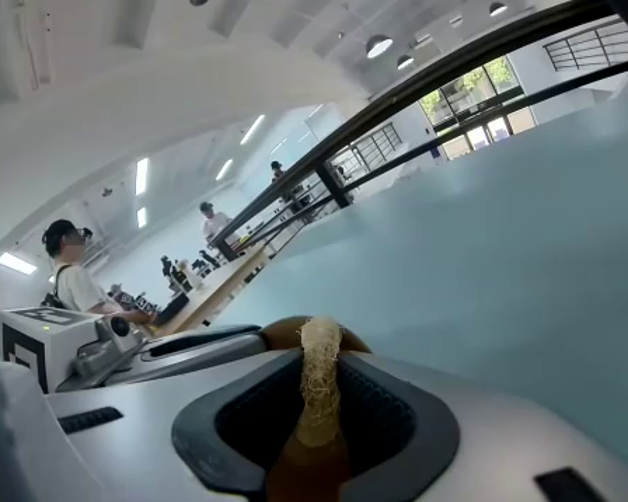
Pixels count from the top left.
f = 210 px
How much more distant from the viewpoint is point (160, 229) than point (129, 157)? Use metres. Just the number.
3.53
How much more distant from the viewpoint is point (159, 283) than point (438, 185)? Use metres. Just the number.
4.62
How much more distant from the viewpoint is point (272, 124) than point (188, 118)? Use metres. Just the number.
3.12
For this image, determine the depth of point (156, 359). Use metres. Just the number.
0.11
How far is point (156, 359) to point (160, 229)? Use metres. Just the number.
6.59
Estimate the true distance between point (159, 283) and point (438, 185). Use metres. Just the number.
6.54
